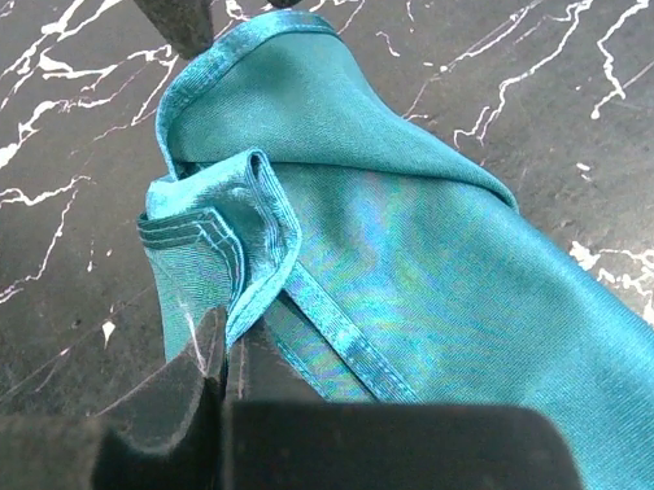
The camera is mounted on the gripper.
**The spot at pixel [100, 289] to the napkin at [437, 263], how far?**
That's roughly 4.4in.

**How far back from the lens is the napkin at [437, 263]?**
Its depth is about 6.3in.

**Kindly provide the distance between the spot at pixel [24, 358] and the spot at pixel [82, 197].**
Roughly 2.4in in a straight line.

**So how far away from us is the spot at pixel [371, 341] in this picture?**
It's roughly 6.2in from the lens.

